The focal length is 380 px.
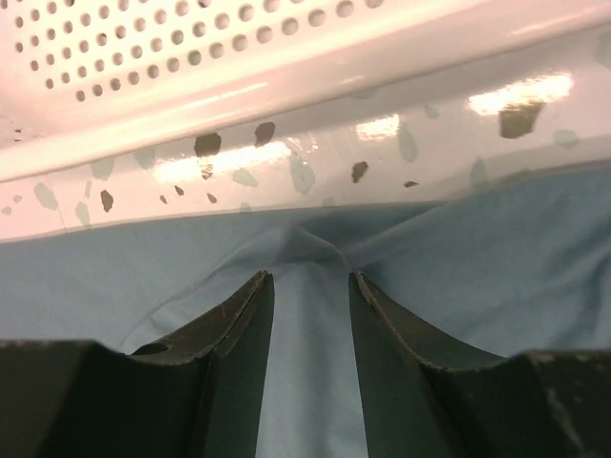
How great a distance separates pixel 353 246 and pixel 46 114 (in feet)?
0.605

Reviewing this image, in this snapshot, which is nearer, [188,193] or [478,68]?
[478,68]

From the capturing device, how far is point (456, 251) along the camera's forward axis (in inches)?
6.42

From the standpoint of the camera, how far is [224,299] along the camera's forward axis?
0.678ft

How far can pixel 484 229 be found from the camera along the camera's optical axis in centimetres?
15.7

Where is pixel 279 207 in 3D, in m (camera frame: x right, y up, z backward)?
(-0.016, 0.013, -0.183)

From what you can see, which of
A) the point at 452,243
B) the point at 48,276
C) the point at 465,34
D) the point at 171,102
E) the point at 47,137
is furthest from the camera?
the point at 48,276

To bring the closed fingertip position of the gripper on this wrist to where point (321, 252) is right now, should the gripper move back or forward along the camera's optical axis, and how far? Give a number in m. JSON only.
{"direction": "forward", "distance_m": 0.029}

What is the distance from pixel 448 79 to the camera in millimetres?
148

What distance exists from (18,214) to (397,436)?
0.265 metres

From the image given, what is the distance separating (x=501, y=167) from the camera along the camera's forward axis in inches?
5.95

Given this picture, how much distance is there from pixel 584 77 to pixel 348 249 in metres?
0.111

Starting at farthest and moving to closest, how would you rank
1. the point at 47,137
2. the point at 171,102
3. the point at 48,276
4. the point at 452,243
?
the point at 48,276 > the point at 47,137 > the point at 171,102 > the point at 452,243

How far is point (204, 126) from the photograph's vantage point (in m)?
0.182

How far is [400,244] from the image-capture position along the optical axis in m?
0.168

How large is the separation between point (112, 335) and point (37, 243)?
7.5cm

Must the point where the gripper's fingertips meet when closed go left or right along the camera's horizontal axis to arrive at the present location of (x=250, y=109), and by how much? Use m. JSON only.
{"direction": "left", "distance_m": 0.028}

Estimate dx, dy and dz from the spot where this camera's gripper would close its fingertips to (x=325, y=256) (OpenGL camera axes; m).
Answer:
(0.007, 0.008, -0.029)

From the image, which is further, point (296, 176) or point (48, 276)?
point (48, 276)

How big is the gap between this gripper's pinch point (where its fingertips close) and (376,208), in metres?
0.047

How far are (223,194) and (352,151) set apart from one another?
0.226ft

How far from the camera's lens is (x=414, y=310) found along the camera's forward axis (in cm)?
17.7

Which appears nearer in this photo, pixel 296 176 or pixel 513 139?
pixel 513 139

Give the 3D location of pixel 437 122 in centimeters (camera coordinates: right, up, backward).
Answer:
(5.1, 4.6, -15.3)

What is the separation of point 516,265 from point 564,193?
3.4 cm

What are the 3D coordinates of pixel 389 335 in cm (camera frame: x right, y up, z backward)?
(1.7, -2.3, -8.4)

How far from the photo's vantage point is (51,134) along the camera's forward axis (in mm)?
209
